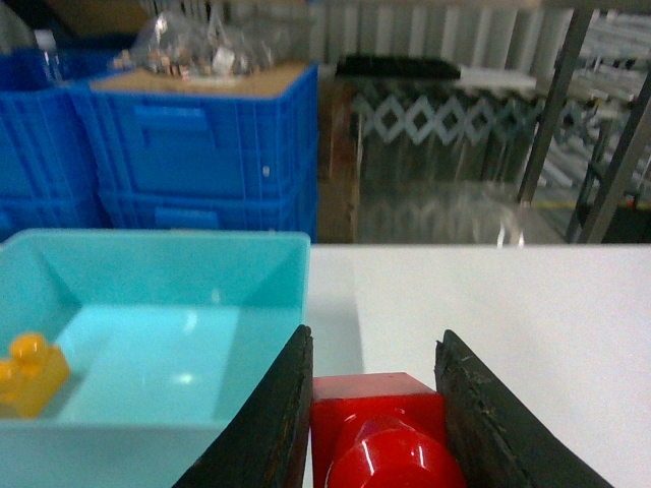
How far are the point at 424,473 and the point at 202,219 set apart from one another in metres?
0.620

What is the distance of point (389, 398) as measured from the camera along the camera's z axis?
86mm

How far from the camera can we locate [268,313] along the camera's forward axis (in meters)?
0.483

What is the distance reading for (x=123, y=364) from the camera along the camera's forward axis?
0.415m

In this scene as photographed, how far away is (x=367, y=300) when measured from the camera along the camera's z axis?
524 mm

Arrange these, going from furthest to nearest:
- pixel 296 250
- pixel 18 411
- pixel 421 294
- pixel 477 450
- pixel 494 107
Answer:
1. pixel 494 107
2. pixel 421 294
3. pixel 296 250
4. pixel 18 411
5. pixel 477 450

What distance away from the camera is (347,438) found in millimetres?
83

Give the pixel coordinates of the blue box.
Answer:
[154,244]

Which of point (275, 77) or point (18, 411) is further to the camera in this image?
point (275, 77)

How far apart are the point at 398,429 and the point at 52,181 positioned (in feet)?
2.312

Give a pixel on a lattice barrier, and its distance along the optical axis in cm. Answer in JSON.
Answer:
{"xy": [438, 122], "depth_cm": 146.6}

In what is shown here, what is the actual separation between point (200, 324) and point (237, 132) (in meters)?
0.283

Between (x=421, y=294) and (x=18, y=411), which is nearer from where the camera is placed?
(x=18, y=411)

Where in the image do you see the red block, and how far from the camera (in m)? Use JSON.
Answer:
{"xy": [377, 428], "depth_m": 0.077}

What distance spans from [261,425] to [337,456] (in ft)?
0.062

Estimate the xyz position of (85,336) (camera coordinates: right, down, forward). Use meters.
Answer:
(-0.268, 0.090, 0.447)

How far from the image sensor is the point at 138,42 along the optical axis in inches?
29.92

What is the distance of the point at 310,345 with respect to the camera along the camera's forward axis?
96 millimetres

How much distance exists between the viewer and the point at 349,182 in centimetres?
107.2

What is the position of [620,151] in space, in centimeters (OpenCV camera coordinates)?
(67.1, -23.7, 93.9)
